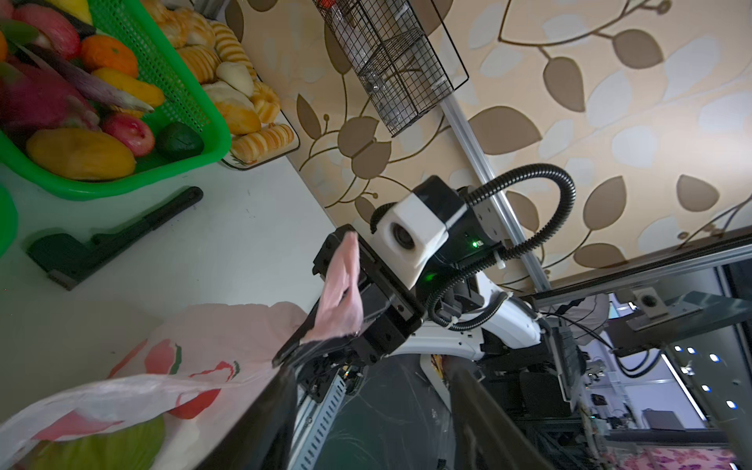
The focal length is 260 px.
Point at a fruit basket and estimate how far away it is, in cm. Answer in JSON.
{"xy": [121, 17], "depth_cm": 43.1}
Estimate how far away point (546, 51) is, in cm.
48.2
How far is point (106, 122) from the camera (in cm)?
37.3
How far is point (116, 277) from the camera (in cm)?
36.2
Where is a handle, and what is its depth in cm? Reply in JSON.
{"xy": [191, 194], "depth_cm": 47.1}
